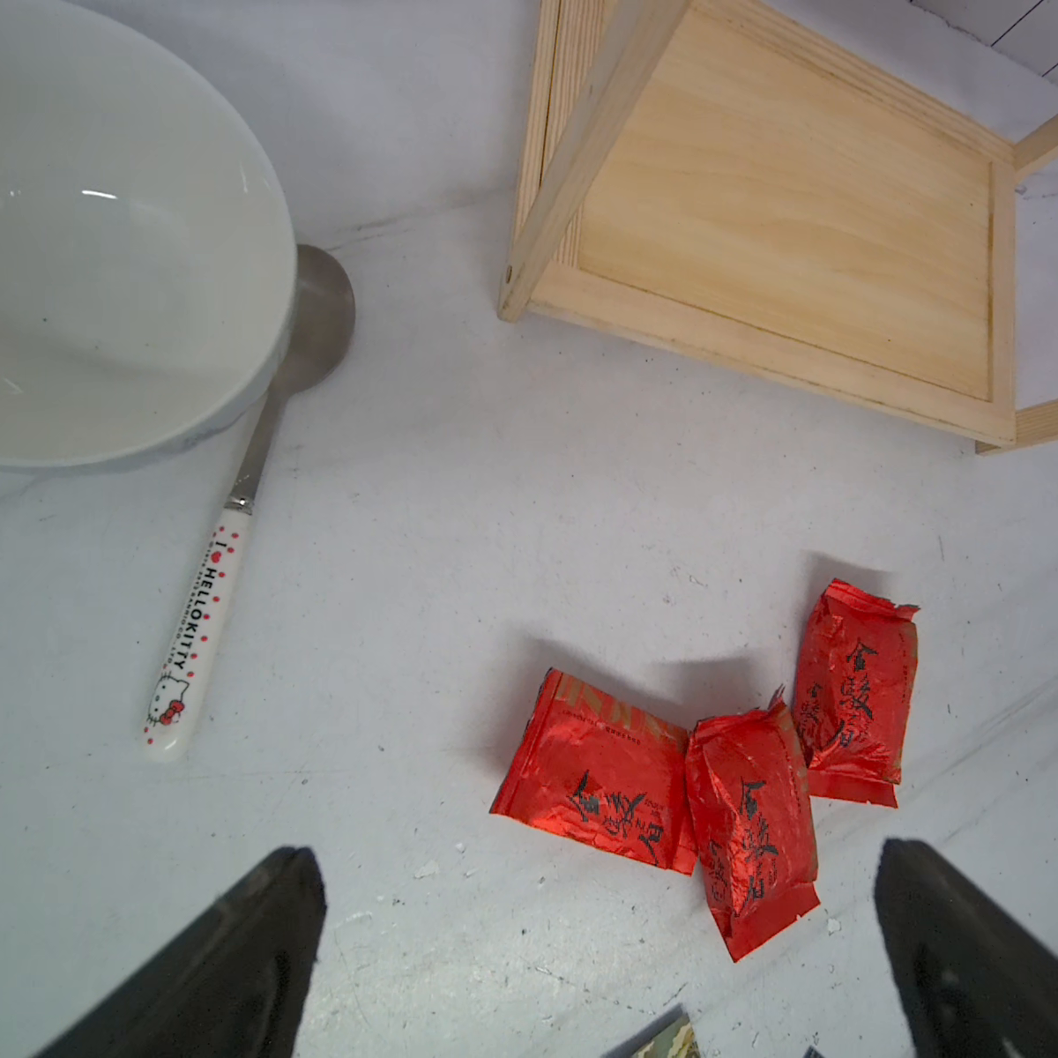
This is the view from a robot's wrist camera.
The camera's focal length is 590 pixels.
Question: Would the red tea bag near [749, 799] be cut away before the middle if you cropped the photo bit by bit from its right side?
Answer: Yes.

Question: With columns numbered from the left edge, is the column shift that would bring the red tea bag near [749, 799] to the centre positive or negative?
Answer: Negative.

